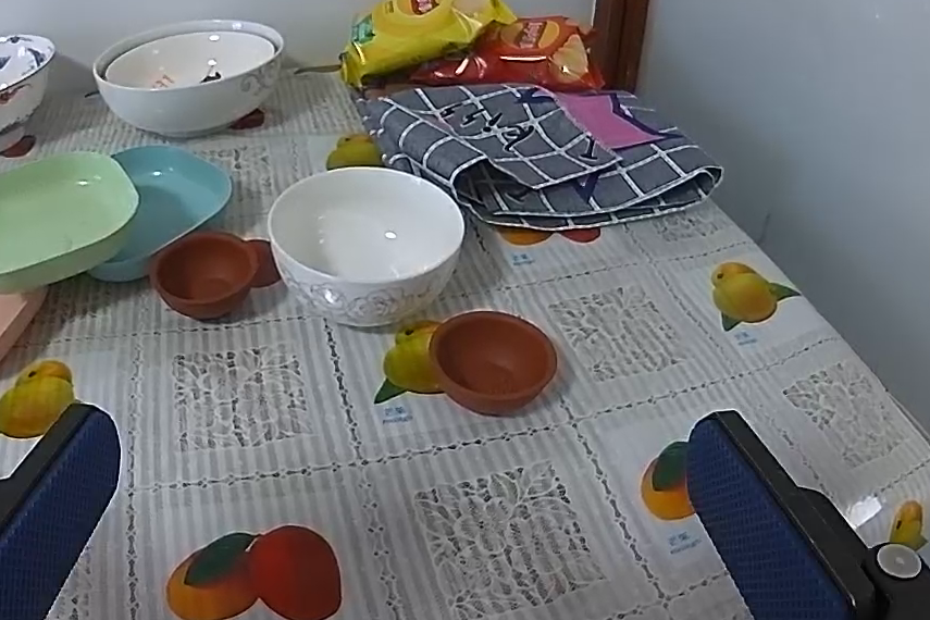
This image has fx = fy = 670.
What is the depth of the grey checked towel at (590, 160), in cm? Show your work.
Real size ≈ 28.6 cm
Edges: (379, 150), (723, 167)
Size in the image = sqrt((723 - 379)^2 + (167 - 150)^2) = 344 px
Depth = focal length * real size / size in the image = 670 * 28.6 / 344 = 55.7 cm
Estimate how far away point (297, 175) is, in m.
0.568
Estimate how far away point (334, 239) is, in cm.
45.3
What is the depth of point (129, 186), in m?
0.439
